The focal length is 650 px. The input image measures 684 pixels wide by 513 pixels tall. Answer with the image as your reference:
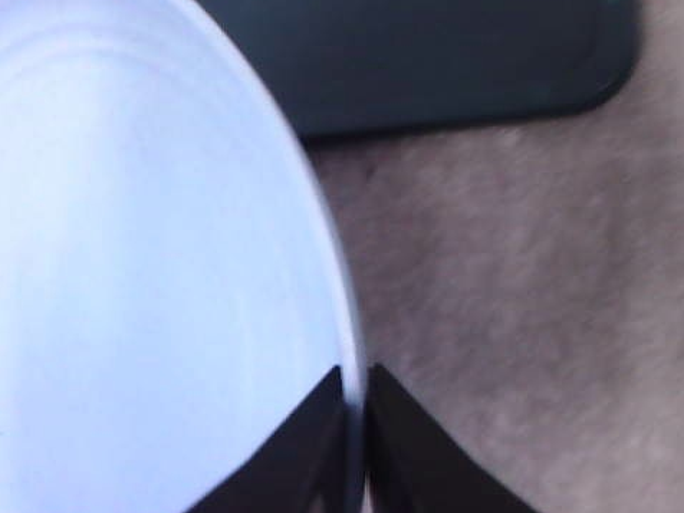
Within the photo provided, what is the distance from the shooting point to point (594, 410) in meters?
0.205

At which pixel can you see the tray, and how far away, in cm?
(416,0), 26.5 cm

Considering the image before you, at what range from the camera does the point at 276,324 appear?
0.143 meters

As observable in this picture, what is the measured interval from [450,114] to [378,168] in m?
0.038

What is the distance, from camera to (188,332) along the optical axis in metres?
0.160

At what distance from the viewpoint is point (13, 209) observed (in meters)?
0.187

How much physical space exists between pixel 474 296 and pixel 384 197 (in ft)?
0.184

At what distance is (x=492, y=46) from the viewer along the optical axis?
0.799 ft

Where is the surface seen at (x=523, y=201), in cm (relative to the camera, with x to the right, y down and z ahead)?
(6.5, -2.0, 23.0)

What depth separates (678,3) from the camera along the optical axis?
21.6 cm

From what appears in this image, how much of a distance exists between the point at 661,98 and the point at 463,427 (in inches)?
5.09

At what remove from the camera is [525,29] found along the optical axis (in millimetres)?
238

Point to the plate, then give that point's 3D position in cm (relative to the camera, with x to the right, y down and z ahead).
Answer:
[99,259], at (-6.4, 0.1, 17.4)

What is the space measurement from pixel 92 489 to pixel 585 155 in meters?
0.185

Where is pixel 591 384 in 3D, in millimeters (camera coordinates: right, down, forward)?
(79, 40, 207)

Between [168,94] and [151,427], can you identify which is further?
[151,427]

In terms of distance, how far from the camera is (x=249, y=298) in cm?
14.7

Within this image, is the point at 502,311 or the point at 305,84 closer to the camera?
the point at 502,311

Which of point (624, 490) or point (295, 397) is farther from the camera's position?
point (624, 490)
